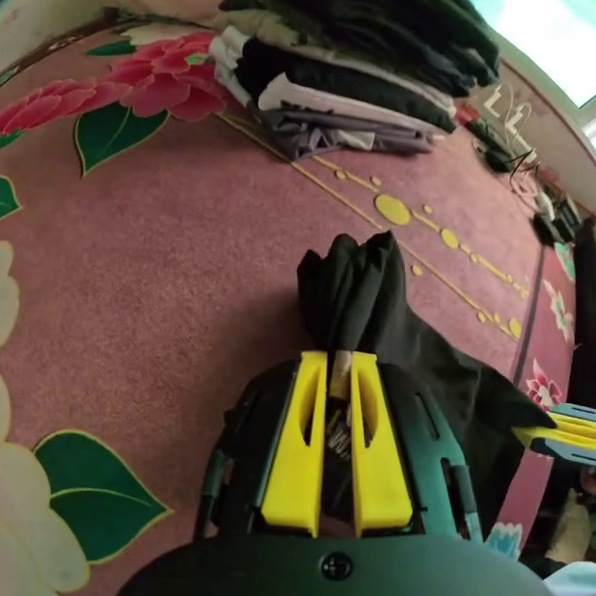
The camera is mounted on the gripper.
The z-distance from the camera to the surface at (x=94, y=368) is 209 mm.
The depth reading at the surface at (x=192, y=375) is 228 mm.
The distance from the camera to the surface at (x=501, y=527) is 214 mm.
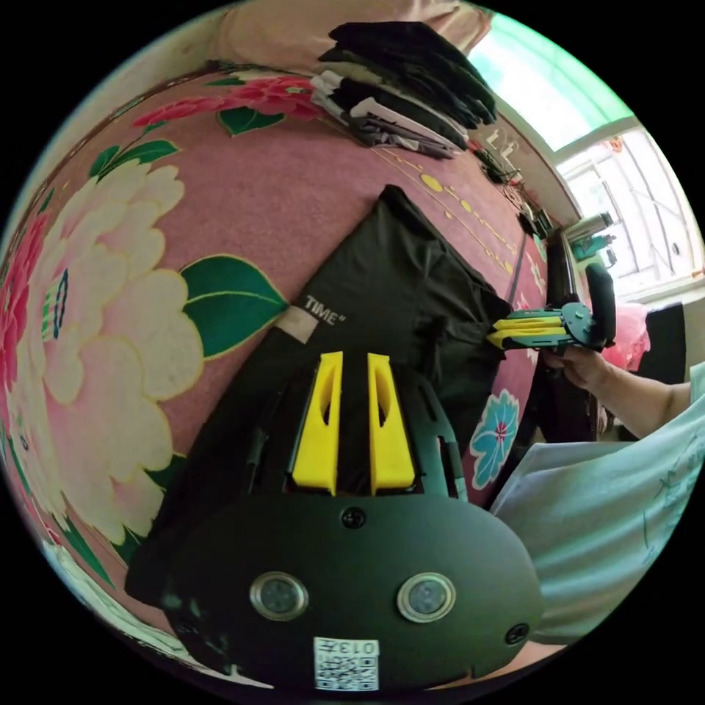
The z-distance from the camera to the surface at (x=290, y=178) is 240 mm.
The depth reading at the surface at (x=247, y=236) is 209 mm.
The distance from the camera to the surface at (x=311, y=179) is 252 mm.
